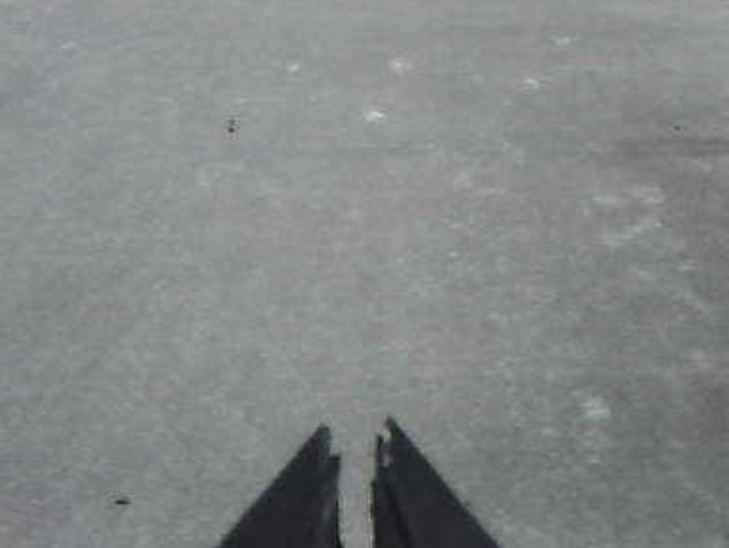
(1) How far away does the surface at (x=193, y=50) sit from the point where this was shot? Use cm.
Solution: 55.0
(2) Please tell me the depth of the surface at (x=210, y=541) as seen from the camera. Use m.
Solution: 0.245
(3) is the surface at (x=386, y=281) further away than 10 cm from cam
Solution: Yes.
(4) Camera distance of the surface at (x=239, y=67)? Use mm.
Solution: 525
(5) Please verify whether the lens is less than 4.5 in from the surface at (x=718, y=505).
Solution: No.
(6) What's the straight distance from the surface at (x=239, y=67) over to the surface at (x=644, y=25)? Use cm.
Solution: 27.6
